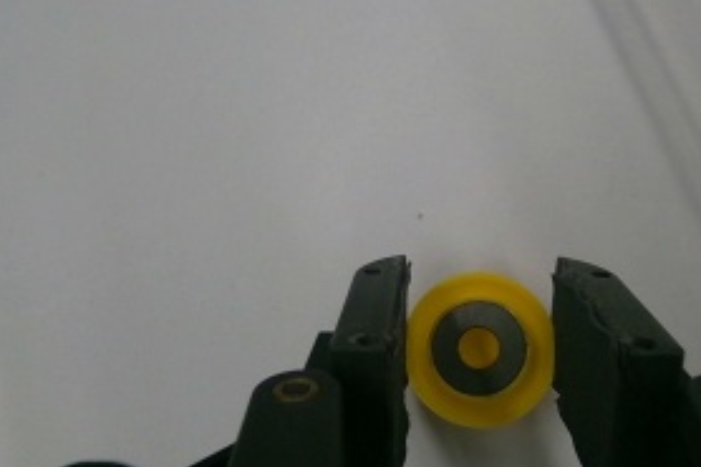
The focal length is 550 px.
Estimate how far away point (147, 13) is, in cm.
14.9
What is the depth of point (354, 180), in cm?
13.3
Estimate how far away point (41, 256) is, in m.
0.134
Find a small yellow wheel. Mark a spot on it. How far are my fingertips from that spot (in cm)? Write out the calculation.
Where the fingertips would meet: at (468, 291), depth: about 11.2 cm
Small yellow wheel: at (480, 326), depth: about 8.8 cm
Forward = object depth - fingertip depth = 8.8 - 11.2 = -2.4 cm
Right of the fingertips: about 0.0 cm
Down from the fingertips: about 0.4 cm
Distance = sqrt(forward^2 + right^2 + down^2) = sqrt((-2.4)^2 + 0.0^2 + 0.4^2) = 2.4 cm
